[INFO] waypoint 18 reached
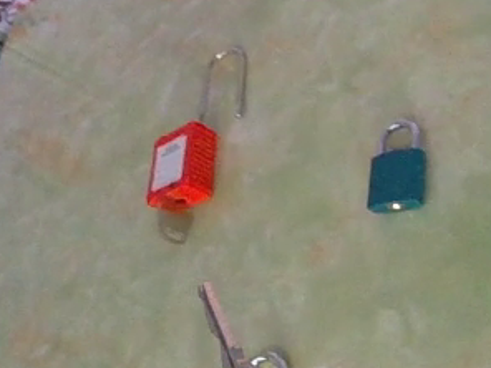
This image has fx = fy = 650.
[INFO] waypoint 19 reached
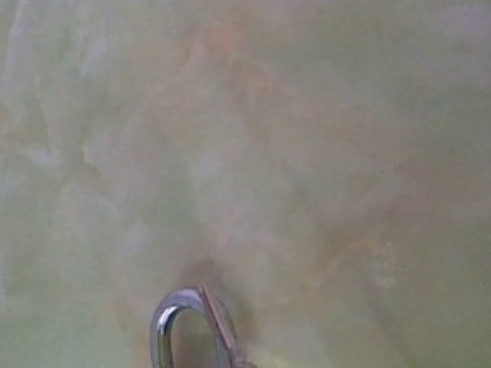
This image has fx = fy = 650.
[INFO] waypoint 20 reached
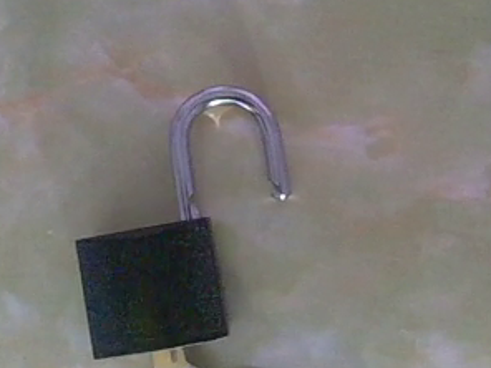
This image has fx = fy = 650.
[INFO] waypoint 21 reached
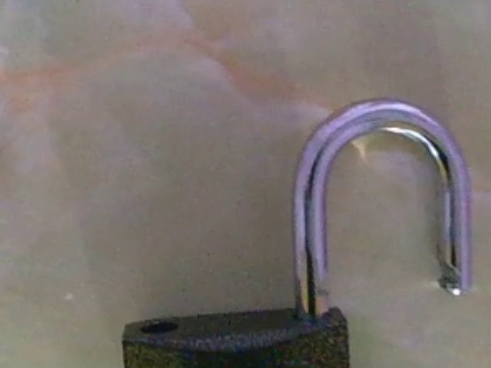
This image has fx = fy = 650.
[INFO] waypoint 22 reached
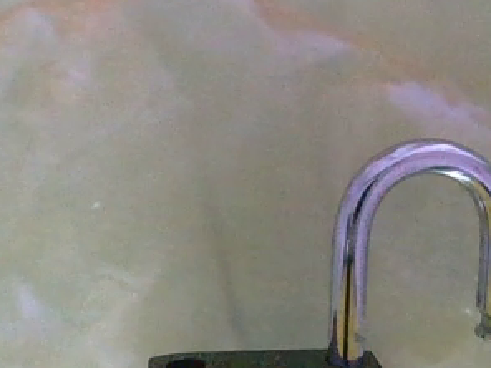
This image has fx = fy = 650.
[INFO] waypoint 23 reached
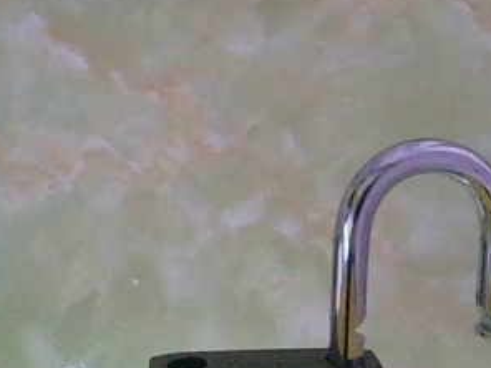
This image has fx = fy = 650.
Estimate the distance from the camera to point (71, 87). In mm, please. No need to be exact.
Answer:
217
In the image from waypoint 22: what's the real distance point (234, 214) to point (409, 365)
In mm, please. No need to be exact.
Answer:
37
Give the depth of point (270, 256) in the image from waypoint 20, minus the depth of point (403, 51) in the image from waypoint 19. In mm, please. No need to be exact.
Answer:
52
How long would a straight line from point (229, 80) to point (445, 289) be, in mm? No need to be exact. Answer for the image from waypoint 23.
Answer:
88
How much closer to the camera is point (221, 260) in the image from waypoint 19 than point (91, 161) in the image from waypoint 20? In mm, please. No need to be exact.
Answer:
34
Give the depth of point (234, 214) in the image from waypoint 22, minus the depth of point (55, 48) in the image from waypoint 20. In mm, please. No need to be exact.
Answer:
-59
